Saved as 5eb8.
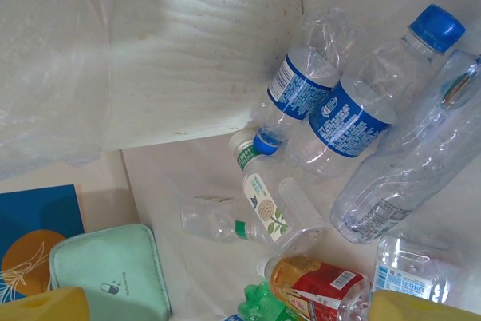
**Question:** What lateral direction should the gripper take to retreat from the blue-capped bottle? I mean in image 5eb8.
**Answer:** Left.

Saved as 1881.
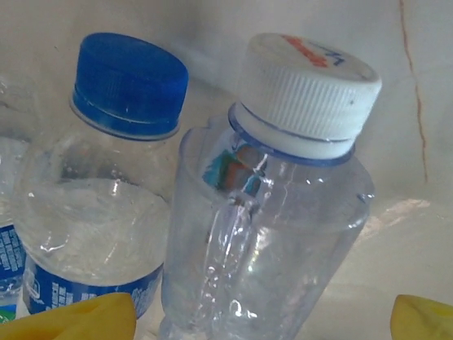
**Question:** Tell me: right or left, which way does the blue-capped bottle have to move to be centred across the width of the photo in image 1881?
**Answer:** Right.

